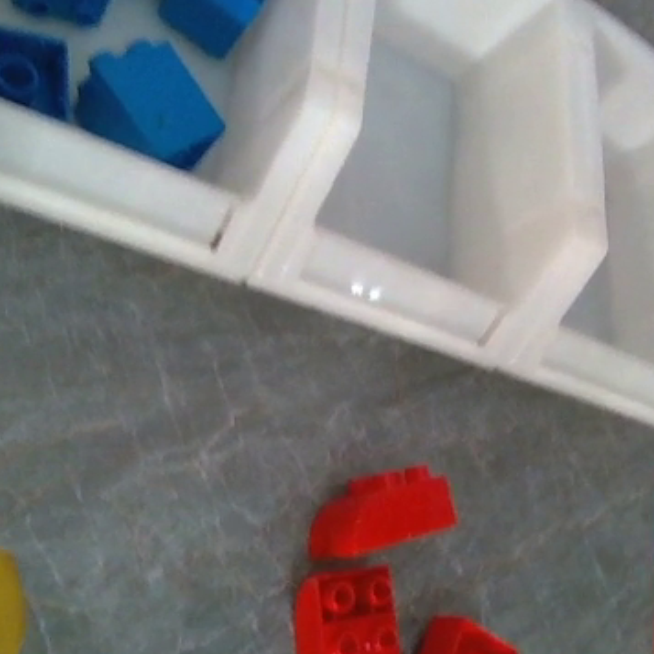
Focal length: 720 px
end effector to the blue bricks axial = 7.3 inches
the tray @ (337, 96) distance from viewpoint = 9.2 inches
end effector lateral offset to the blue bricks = 3.0 inches left
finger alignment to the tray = 0.4 inches left / 1.4 inches up
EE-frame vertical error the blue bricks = 1.2 inches up
